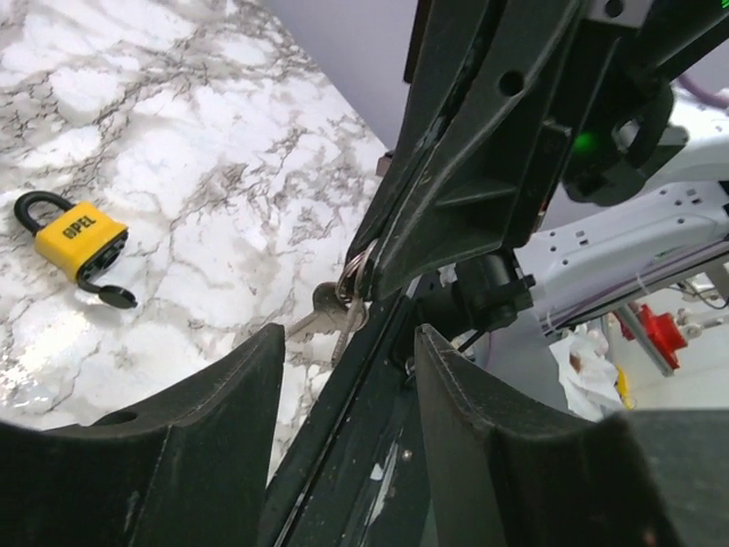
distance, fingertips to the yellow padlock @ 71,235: 24 cm
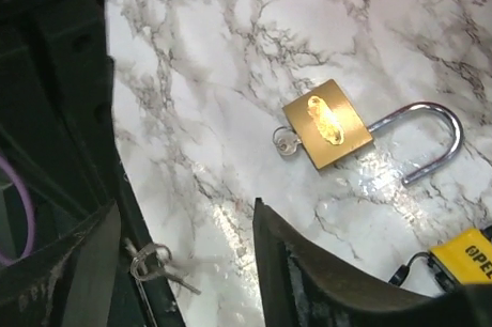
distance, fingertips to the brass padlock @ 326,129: 23 cm
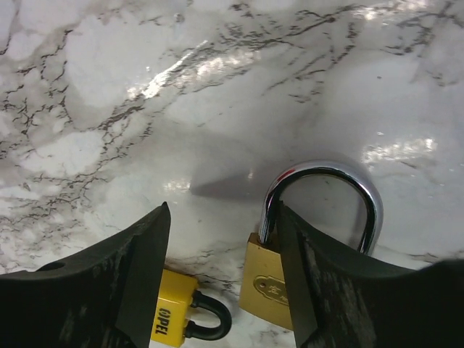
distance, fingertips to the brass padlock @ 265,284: 5 cm
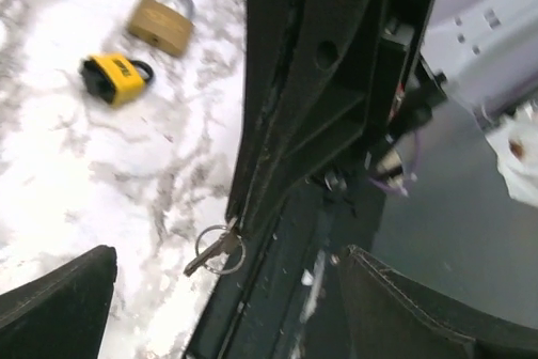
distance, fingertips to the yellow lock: 30 cm
